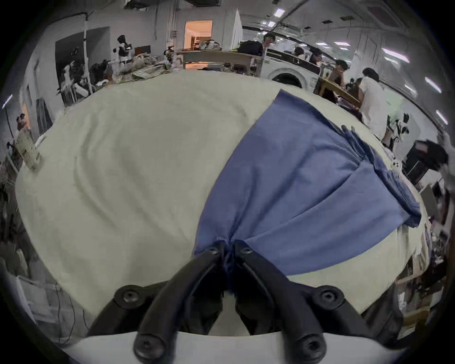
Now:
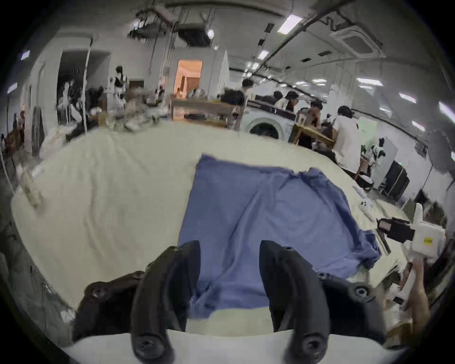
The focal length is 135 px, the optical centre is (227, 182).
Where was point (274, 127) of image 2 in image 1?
[297, 79]
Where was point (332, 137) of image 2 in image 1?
[358, 98]
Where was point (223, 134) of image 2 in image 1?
[244, 76]
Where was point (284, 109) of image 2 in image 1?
[308, 61]
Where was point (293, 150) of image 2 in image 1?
[320, 100]
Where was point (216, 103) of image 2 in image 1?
[233, 53]
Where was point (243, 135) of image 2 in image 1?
[265, 79]
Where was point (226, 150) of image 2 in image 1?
[250, 85]
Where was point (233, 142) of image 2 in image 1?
[256, 82]
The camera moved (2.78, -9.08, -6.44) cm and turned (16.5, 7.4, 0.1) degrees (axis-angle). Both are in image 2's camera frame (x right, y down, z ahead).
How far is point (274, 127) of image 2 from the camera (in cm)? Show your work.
Match in image 1: (297, 79)
Lens distortion: too large to triangulate
Estimated depth ≈ 135.8 cm
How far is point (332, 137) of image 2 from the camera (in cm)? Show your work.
Match in image 1: (358, 98)
Lens distortion: too large to triangulate
Estimated depth ≈ 132.0 cm
